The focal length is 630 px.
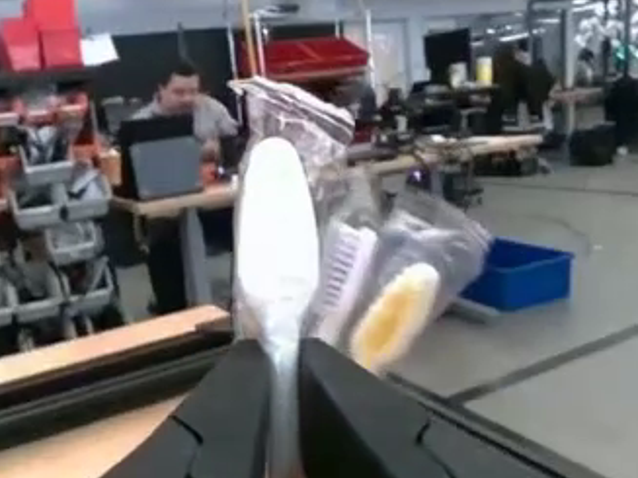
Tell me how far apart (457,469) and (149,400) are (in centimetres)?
41.4

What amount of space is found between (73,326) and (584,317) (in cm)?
211.9

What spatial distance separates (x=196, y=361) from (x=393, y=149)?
2311mm

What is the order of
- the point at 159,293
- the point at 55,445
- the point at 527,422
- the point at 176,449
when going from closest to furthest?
the point at 176,449 → the point at 55,445 → the point at 527,422 → the point at 159,293

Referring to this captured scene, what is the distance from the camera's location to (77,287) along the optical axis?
78.06 inches

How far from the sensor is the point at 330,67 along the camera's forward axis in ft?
16.110

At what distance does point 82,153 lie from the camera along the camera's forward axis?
1.938 metres

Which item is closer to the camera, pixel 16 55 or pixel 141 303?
pixel 16 55

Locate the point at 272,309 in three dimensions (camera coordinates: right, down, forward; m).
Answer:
(-0.008, 0.012, 0.106)

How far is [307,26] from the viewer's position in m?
5.113

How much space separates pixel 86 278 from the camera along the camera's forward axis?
1.984 metres

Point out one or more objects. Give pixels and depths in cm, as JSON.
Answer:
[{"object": "white toothbrush", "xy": [272, 272], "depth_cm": 11.0}]

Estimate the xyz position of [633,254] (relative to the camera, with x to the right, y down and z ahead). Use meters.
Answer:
(1.675, 0.088, 3.724)

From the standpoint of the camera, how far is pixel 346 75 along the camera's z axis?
496.6cm

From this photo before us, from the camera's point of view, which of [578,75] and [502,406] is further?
[578,75]

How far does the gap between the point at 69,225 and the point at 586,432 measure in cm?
167.1

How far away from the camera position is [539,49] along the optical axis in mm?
5528

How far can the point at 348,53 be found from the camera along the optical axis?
497.7 centimetres
